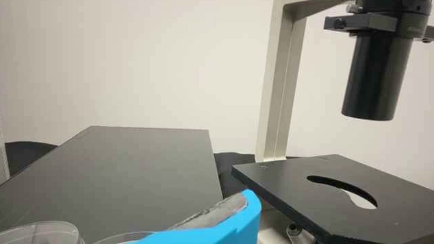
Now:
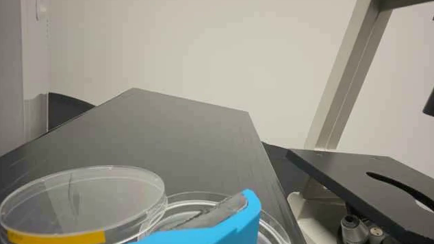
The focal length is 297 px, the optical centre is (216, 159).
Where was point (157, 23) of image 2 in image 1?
[112, 57]
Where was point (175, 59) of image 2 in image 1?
[136, 88]
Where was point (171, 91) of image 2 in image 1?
[138, 119]
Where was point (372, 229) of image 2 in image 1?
hidden
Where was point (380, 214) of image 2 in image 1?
[308, 221]
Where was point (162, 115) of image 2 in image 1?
[114, 150]
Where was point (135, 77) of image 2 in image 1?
[100, 112]
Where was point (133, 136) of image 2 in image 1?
[76, 180]
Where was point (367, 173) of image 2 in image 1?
[307, 177]
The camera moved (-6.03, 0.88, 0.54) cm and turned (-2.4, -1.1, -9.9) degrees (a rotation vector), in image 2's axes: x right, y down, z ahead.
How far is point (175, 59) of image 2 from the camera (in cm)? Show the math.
Same point in image 1: (136, 88)
Lens distortion: small
Corrected for the turn = (136, 88) rotated by (2.4, 1.1, 9.9) degrees = (156, 63)
Disparity in x = 156 - 175 = -19 px
Pixels from centre = 156 - 216 = -60 px
Depth = (focal length × move right - pixels from centre × move ahead) / disparity = (297 × (-6.03) - (-60) × 0.54) / (-19) = (-1790.91 - (-32.4)) / (-19) = -1758.51 / (-19) = 92.6 cm
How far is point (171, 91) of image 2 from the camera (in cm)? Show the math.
Same point in image 1: (138, 119)
Lens distortion: small
Corrected for the turn = (138, 119) rotated by (2.4, 1.1, 9.9) degrees = (153, 94)
Disparity in x = 153 - 171 = -18 px
Pixels from centre = 153 - 216 = -63 px
Depth = (focal length × move right - pixels from centre × move ahead) / disparity = (297 × (-6.03) - (-63) × 0.54) / (-18) = (-1790.91 - (-34.02)) / (-18) = -1756.89 / (-18) = 97.6 cm
